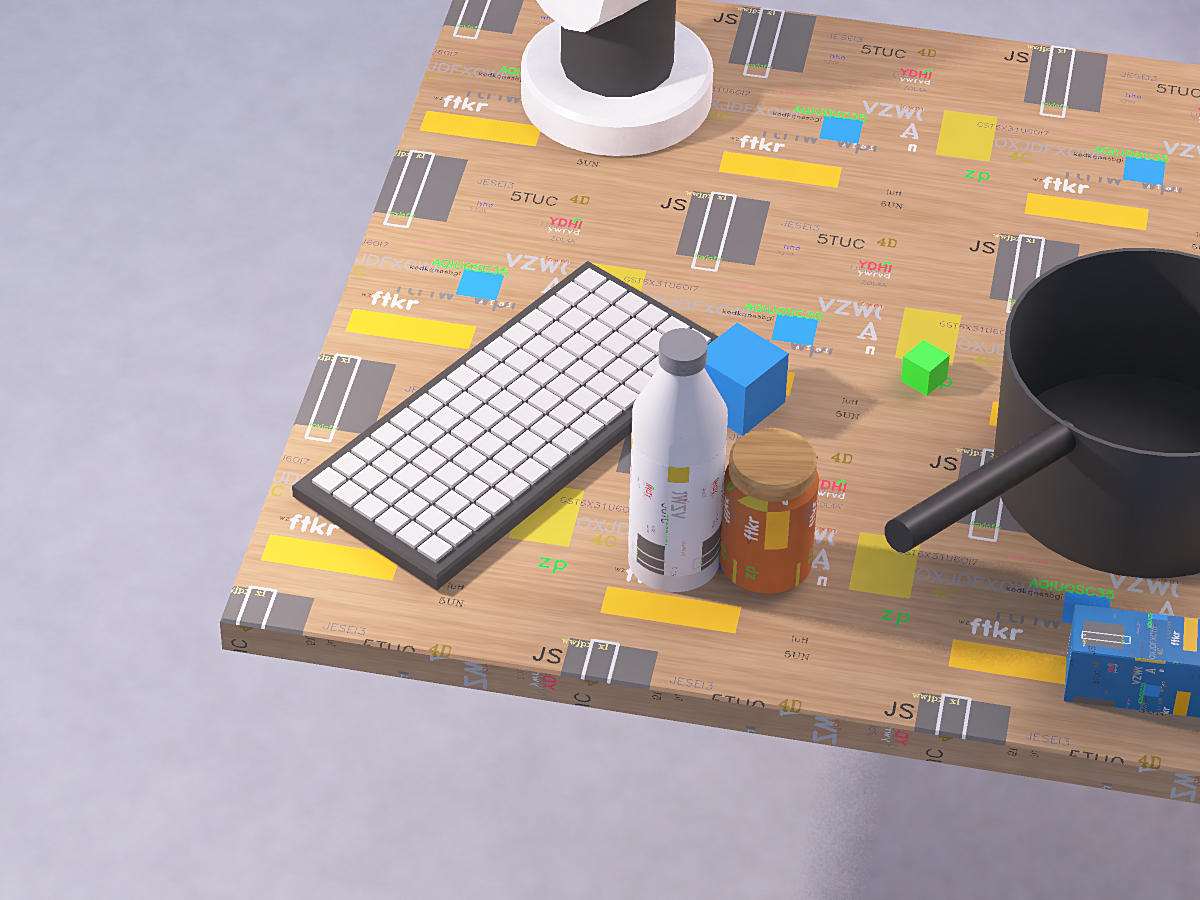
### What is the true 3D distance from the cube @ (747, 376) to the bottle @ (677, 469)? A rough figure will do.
That's roughly 18 centimeters.

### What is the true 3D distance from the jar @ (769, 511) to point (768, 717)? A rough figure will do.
That's roughly 13 centimeters.

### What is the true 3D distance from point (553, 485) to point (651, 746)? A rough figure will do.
That's roughly 73 centimeters.

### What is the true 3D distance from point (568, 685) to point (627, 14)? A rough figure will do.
That's roughly 56 centimeters.

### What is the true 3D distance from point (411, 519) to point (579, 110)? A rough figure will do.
That's roughly 42 centimeters.

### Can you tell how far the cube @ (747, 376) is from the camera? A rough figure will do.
234 centimeters, roughly.

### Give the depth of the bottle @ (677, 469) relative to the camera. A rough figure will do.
About 218 centimeters from the camera.

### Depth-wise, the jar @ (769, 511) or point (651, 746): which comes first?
Should be the jar @ (769, 511).

